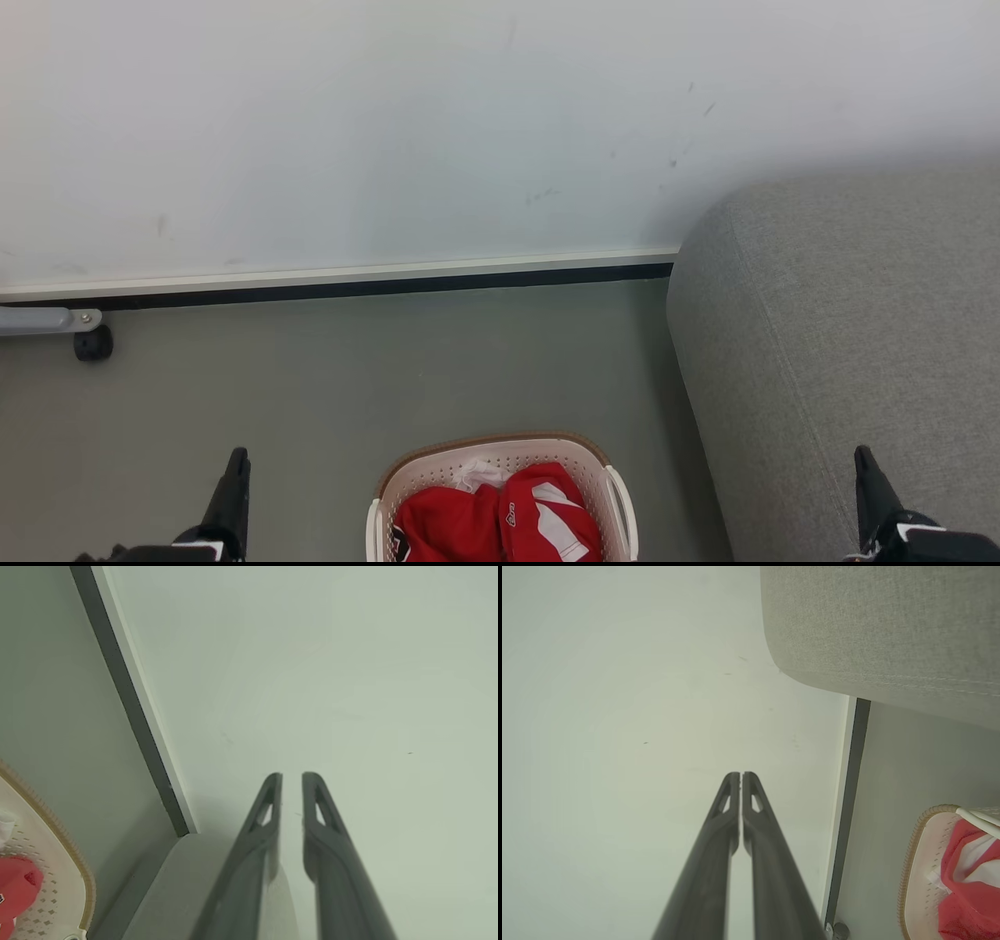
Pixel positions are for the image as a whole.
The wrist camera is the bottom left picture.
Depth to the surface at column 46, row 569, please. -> Looking through the camera, the surface at column 46, row 569 is about 59.0 cm away.
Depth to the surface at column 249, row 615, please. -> Looking through the camera, the surface at column 249, row 615 is about 57.2 cm away.
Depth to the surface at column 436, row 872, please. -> Looking through the camera, the surface at column 436, row 872 is about 75.2 cm away.
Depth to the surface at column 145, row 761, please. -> Looking through the camera, the surface at column 145, row 761 is about 79.6 cm away.
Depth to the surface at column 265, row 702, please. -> Looking through the camera, the surface at column 265, row 702 is about 64.2 cm away.
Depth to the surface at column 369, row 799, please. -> Looking through the camera, the surface at column 369, row 799 is about 70.4 cm away.
